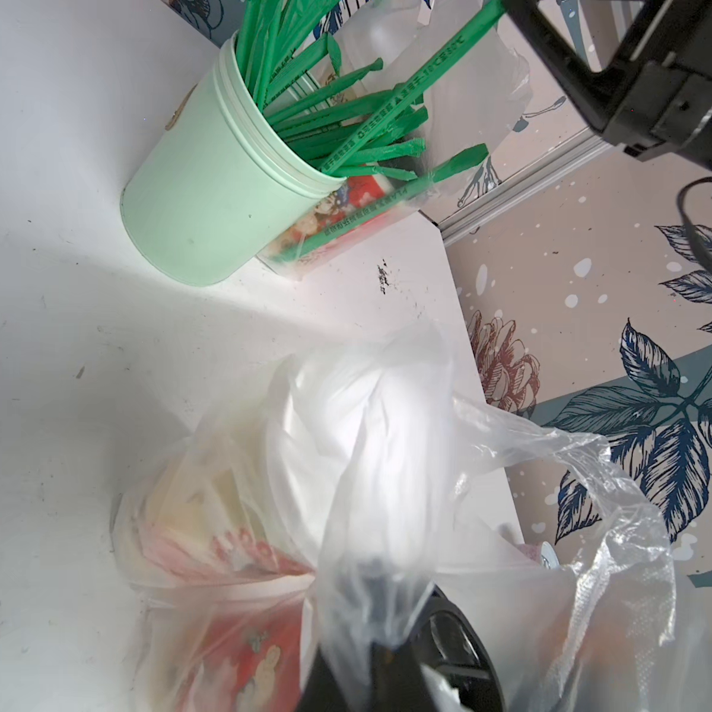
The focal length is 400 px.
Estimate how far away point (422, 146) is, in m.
0.27
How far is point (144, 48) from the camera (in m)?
0.40
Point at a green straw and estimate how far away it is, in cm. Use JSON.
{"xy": [471, 156], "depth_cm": 29.9}
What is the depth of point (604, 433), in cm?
67.7
